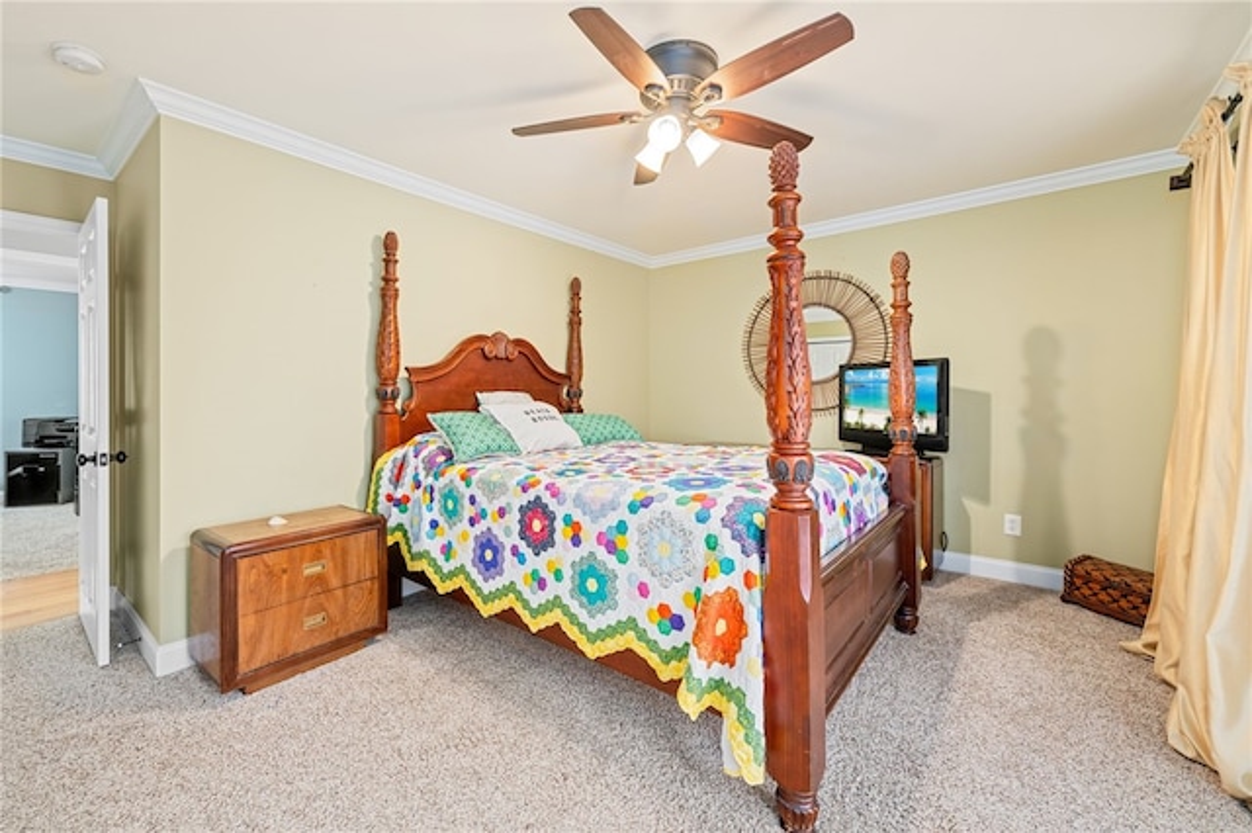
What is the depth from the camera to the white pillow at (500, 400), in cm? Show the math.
Edges: (476, 400), (532, 397)
Real span across the line of sight ≈ 36.4 cm
Span in the image = √((532 - 476)² + (400 - 397)²) = 56 px
Focal length ≈ 550 px
Distance from the camera = focal length × real span / span in the image = 550 × 36.4 / 56 = 357.5 cm
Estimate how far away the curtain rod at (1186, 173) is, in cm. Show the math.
Edges: (1241, 95), (1172, 192)
Real span across the line of sight ≈ 45.7 cm
Span in the image = √((1241 - 1172)² + (192 - 95)²) = 119 px
Distance from the camera = focal length × real span / span in the image = 550 × 45.7 / 119 = 211.2 cm
